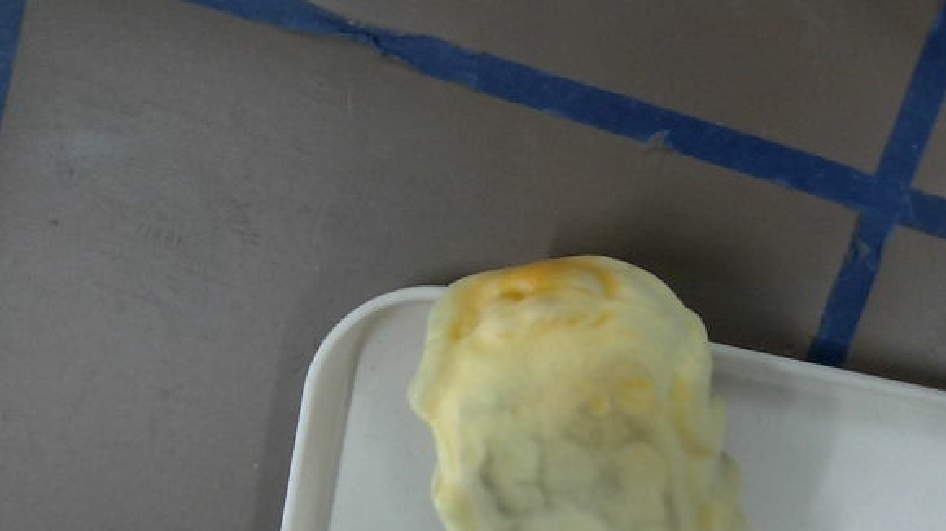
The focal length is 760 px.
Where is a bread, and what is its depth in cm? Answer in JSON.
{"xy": [588, 479], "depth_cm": 15.9}
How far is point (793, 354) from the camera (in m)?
0.203
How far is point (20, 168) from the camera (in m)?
0.203
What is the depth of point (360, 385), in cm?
20.6
